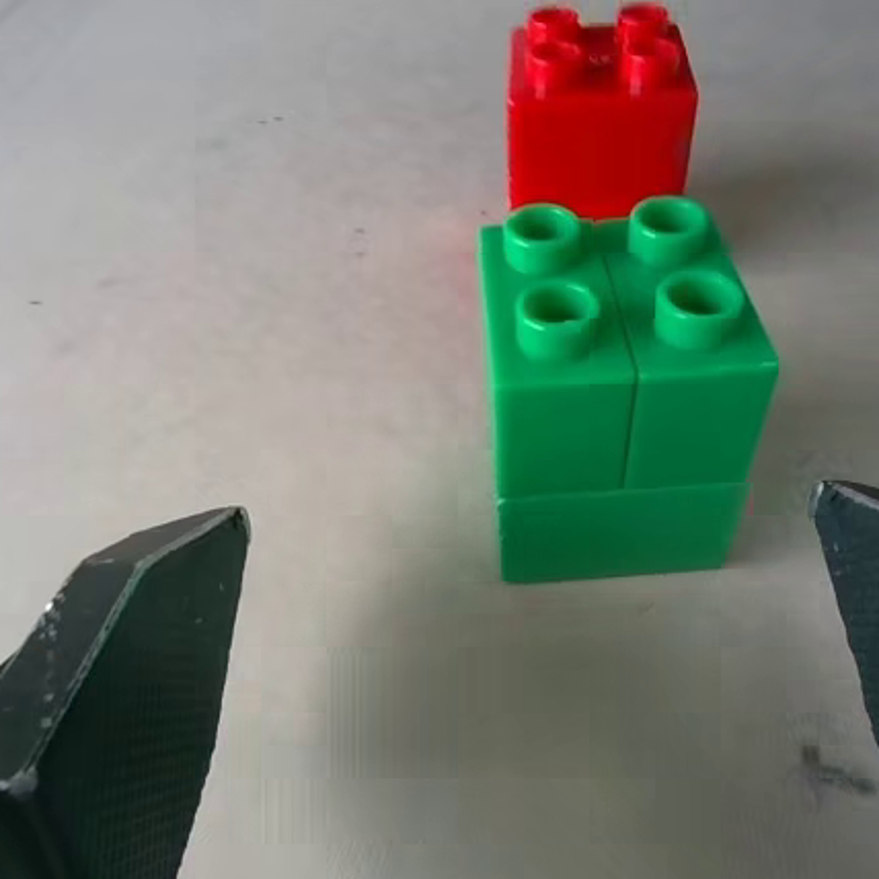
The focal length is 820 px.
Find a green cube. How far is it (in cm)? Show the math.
Location: (625, 532)
Endpoints: (499, 542), (737, 523)
Size in the image = √((737 - 499)² + (542 - 523)²) = 239 px
Physical size ≈ 3.1 cm
Distance = focal length × physical size / size in the image = 820 × 3.1 / 239 = 10.6 cm
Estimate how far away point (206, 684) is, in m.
0.09
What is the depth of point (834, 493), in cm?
9.4
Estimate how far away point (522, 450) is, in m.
0.10
